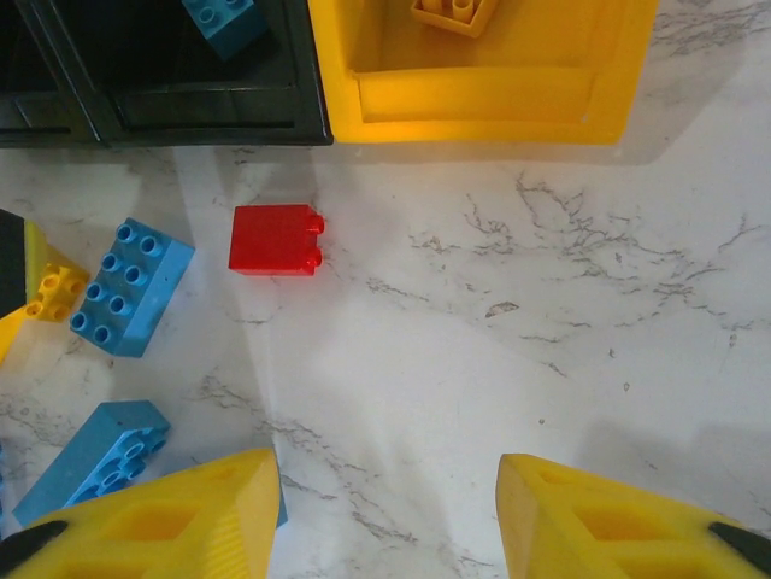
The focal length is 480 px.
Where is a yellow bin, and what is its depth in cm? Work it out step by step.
Location: (482, 95)
Edges: (321, 72), (641, 72)
Size in pixels = 641 - 321 = 320 px
Physical size ~ 12.1 cm
Distance = focal length * physical size / size in pixels = 480 * 12.1 / 320 = 18.1 cm
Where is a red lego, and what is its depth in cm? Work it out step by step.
Location: (278, 239)
Edges: (231, 240), (317, 240)
Size in pixels = 317 - 231 = 86 px
Physical size ~ 4.1 cm
Distance = focal length * physical size / size in pixels = 480 * 4.1 / 86 = 22.9 cm
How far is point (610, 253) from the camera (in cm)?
20.5
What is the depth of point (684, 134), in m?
0.207
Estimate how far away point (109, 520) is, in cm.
6.4
